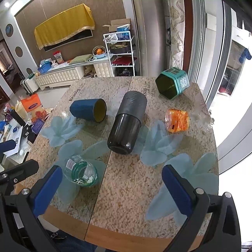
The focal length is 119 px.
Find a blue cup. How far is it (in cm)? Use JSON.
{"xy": [88, 109], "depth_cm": 34.5}
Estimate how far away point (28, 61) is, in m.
2.000
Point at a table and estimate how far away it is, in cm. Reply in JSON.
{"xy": [131, 195], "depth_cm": 24.7}
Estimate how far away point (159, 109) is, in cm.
37.4
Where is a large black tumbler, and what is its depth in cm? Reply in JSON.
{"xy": [127, 128], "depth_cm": 28.4}
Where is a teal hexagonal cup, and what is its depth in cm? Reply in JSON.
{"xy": [171, 83], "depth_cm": 33.0}
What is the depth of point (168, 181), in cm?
9.6
